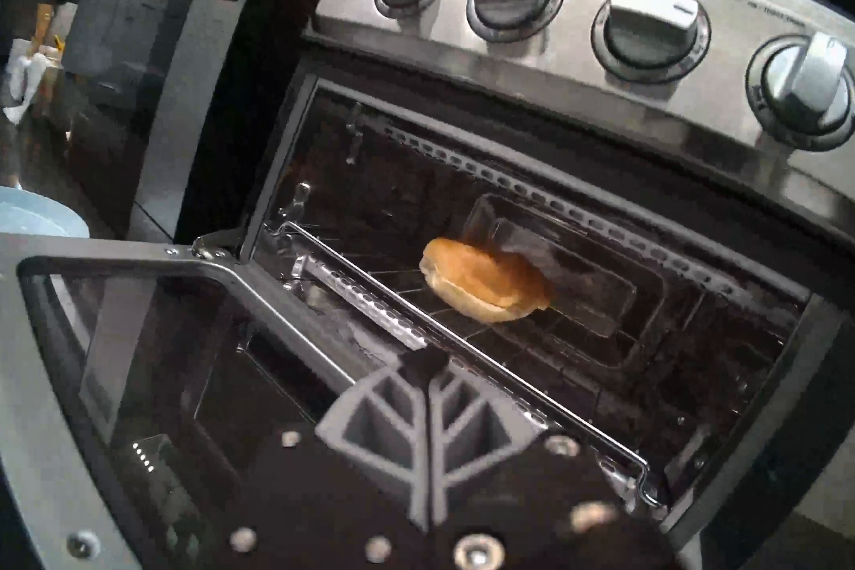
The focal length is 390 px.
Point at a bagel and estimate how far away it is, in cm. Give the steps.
Position in the image: (481, 281)
Opposite edges: (420, 270), (551, 300)
Size in pixels = sqrt((551 - 420)^2 + (300 - 270)^2) = 134 px
Physical size ≈ 9.5 cm
Depth = focal length * physical size / size in pixels = 390 * 9.5 / 134 = 27.6 cm
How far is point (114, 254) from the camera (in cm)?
22.4
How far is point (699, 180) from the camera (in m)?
0.153
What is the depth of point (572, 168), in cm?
18.5
